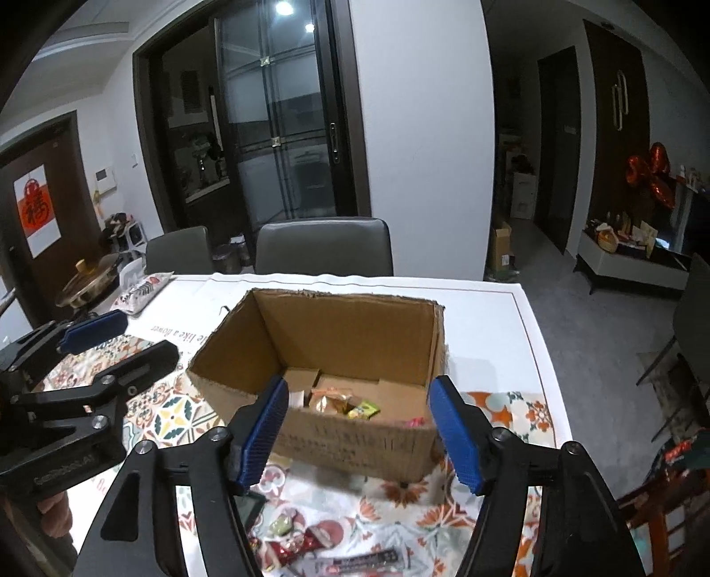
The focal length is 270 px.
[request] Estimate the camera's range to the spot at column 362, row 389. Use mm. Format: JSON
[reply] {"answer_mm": 362}
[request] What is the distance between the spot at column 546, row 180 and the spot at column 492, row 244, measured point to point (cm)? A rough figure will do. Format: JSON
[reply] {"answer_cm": 204}
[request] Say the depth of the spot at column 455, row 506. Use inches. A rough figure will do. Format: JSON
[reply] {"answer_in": 9}
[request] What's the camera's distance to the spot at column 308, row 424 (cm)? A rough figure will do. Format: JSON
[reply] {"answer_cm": 20}
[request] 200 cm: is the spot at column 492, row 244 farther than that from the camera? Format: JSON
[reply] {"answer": false}
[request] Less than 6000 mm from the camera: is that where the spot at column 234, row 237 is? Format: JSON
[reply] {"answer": true}
